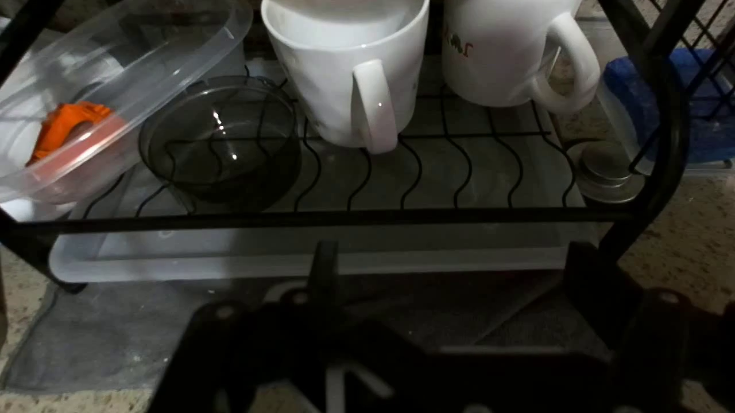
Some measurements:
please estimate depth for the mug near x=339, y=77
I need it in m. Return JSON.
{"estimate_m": 0.247}

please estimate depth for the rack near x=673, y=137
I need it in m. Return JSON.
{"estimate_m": 0.224}

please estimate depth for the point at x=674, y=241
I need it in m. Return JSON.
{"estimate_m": 0.334}

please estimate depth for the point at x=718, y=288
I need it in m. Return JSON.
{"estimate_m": 0.311}

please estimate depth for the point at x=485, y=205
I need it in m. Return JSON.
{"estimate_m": 0.290}

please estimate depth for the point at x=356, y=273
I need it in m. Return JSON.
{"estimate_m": 0.274}

